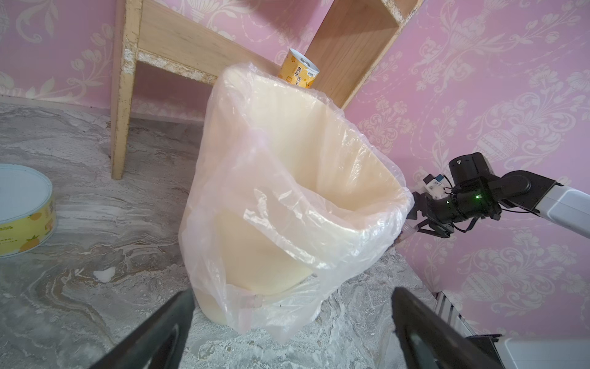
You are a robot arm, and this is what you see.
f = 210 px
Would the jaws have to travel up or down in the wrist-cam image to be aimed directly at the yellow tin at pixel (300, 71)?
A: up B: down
A
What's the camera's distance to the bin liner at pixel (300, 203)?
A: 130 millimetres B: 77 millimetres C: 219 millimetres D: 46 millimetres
A
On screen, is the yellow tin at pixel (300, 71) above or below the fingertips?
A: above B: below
A
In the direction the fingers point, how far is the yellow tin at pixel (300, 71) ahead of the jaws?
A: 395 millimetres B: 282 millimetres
A
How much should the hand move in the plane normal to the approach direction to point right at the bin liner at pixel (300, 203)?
right by 4 millimetres and up by 18 millimetres
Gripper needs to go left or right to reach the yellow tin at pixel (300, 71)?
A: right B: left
A
